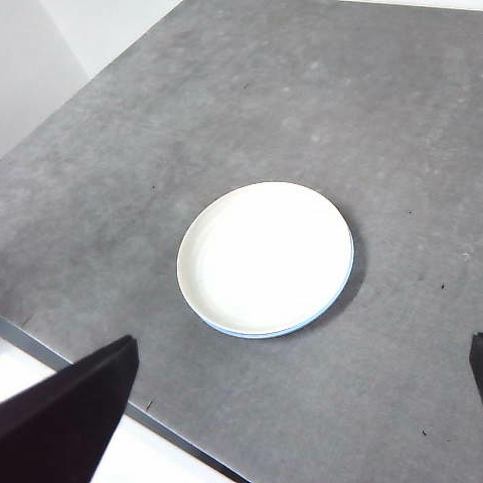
**Along the gripper's pointing direction, how far is the fingertip plane from the white plate near (x=266, y=257)? Use a full sentence.**
The approach depth from the fingertips to the white plate near (x=266, y=257) is about 39.1 cm.

**Need the left-right offset of the white plate near (x=266, y=257) wrt the fingertips. Use a full sentence.**
The TCP must translate sideways to align with the white plate near (x=266, y=257), by 4.5 cm to the left.

